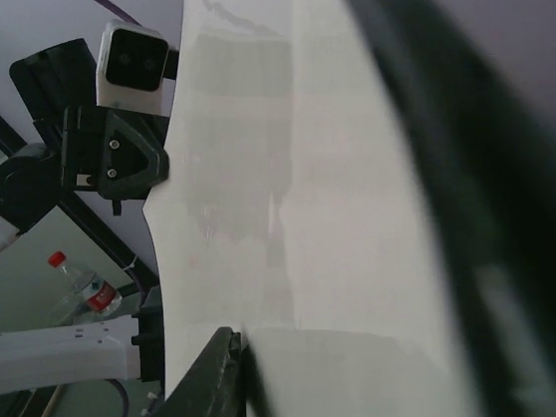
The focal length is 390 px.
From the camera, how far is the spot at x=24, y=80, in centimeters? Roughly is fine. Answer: 33
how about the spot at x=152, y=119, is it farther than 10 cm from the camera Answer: yes
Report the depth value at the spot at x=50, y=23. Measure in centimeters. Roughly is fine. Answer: 59
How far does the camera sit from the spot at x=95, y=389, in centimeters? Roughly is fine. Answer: 68
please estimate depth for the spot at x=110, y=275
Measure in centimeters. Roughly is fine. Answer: 85
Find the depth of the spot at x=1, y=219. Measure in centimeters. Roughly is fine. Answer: 35
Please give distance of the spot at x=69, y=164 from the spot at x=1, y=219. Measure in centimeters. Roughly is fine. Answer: 13
